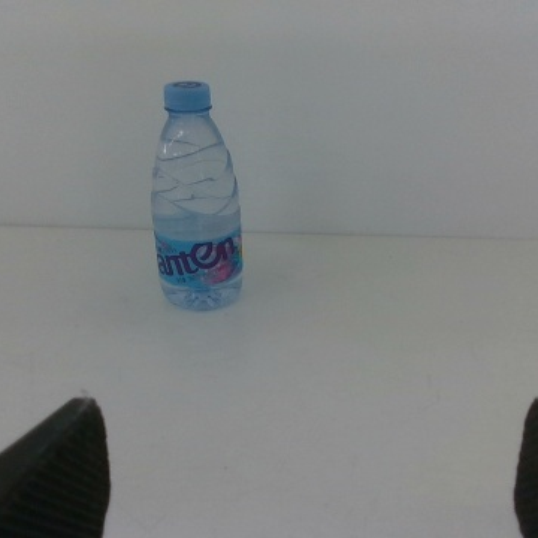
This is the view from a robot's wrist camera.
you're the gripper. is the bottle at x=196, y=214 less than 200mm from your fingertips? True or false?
false
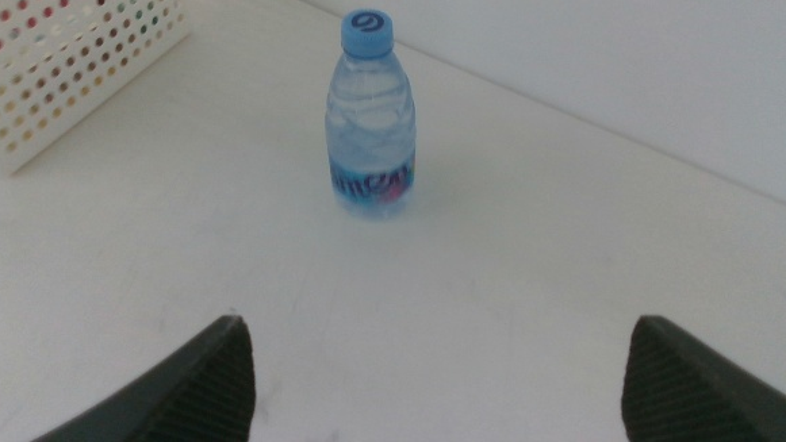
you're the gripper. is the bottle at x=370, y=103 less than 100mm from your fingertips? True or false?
false
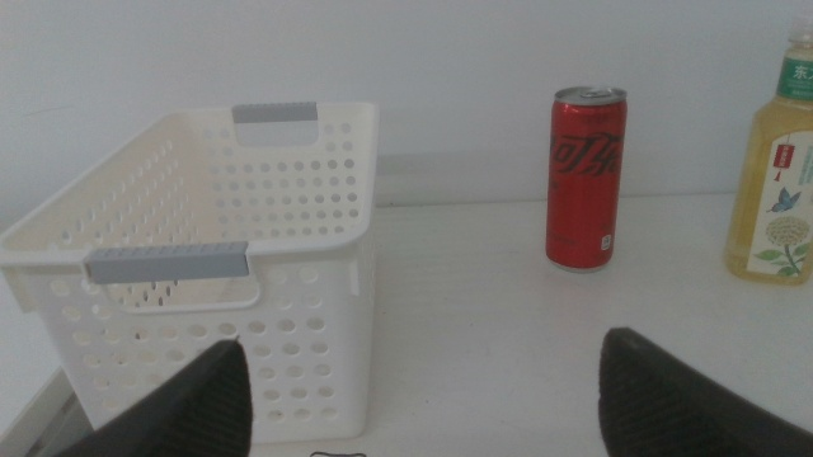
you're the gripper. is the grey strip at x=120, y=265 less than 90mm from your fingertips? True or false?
false
